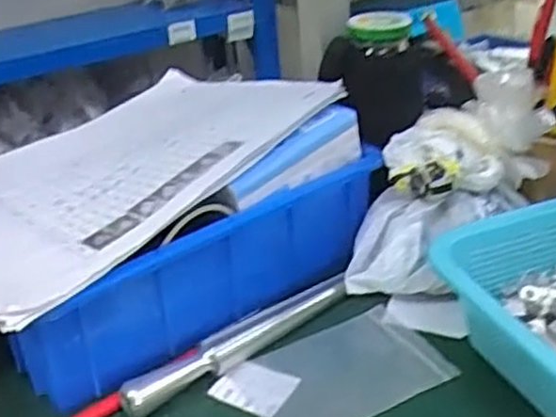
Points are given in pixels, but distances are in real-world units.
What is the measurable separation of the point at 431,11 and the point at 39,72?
1124 millimetres

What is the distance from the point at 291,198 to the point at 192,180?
0.225 ft

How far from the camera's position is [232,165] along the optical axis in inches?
18.44

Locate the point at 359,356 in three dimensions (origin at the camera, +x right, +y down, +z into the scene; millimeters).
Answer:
(52, 94, 471)

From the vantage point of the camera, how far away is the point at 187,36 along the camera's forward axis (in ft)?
6.547

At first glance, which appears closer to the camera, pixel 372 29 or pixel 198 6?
pixel 372 29

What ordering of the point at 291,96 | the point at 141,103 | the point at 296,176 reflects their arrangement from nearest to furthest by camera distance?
the point at 296,176
the point at 291,96
the point at 141,103

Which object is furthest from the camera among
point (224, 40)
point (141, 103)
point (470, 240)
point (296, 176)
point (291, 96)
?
point (224, 40)

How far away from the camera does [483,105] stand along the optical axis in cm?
51.1

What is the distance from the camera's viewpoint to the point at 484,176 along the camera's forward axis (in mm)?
505

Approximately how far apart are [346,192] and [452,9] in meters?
1.705

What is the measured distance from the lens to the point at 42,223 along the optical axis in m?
0.470

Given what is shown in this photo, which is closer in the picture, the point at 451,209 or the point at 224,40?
the point at 451,209

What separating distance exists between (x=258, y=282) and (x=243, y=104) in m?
0.162

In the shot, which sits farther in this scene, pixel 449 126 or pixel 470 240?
pixel 449 126

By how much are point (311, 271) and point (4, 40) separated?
1711 millimetres

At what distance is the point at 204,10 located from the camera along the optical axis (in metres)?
1.991

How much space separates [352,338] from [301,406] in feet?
0.228

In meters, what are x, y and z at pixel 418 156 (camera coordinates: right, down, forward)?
(0.099, -0.037, 0.516)

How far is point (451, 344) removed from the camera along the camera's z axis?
48.0cm

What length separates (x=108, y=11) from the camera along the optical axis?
7.538 ft

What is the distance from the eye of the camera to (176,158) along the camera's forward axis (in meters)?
0.510

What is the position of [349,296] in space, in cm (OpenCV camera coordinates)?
(5.0, 6.1, 51.3)
